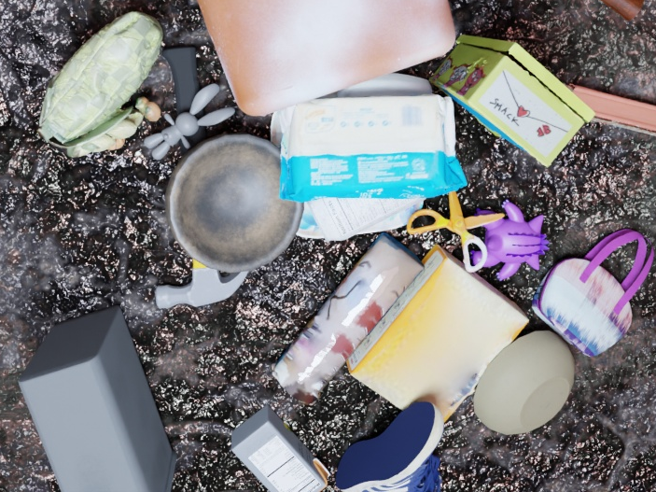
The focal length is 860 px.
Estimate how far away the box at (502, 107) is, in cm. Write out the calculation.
Edges: (454, 46), (569, 141)
Physical span across the view ≈ 17.1 cm
Span in pixels = √((569 - 454)² + (141 - 46)²) = 149 px
Distance = focal length × physical span / span in pixels = 860 × 17.1 / 149 = 98.7 cm
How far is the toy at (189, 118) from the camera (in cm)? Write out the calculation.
Edges: (143, 141), (220, 89)
Physical span across the view ≈ 11.1 cm
Span in pixels = √((220 - 143)² + (141 - 89)²) = 93 px
Distance = focal length × physical span / span in pixels = 860 × 11.1 / 93 = 102.6 cm
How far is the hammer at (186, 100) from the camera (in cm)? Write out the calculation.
Edges: (193, 47), (184, 304)
Physical span across the view ≈ 31.6 cm
Span in pixels = √((193 - 184)² + (304 - 47)²) = 257 px
Distance = focal length × physical span / span in pixels = 860 × 31.6 / 257 = 105.7 cm
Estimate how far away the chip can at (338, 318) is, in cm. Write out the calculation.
Edges: (404, 246), (286, 392)
Physical span across the view ≈ 23.7 cm
Span in pixels = √((404 - 286)² + (392 - 246)²) = 188 px
Distance = focal length × physical span / span in pixels = 860 × 23.7 / 188 = 108.4 cm
